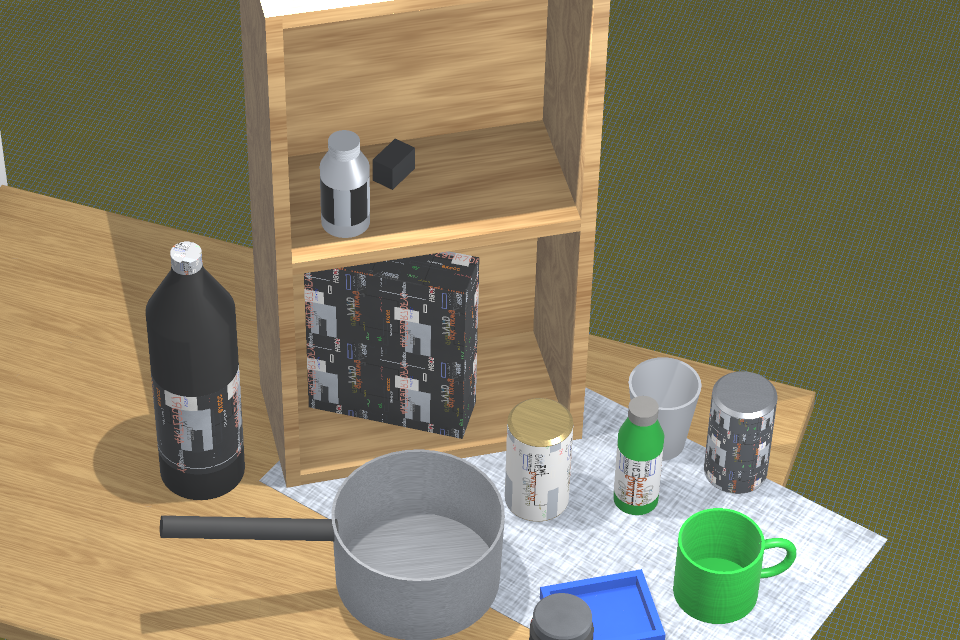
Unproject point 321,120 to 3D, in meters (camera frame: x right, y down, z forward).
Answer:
(-0.156, -0.196, 2.796)

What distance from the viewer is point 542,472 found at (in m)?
2.851

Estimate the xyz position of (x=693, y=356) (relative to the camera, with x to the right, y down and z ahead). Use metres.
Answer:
(0.296, 0.051, 3.940)

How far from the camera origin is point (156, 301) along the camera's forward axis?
108.90 inches

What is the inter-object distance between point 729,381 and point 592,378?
215 mm

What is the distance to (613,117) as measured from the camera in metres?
4.290

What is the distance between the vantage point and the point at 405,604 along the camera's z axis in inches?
108.54

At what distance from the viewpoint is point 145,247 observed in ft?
10.448

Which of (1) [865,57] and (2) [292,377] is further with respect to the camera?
(1) [865,57]

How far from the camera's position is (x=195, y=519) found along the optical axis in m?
2.746

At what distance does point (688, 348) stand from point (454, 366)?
1104 mm

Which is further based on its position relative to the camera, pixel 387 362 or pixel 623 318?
pixel 623 318

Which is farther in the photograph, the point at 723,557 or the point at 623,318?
the point at 623,318

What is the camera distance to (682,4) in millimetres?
4483

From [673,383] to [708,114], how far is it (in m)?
1.392

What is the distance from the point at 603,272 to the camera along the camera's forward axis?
159.59 inches

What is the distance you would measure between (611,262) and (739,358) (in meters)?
0.254
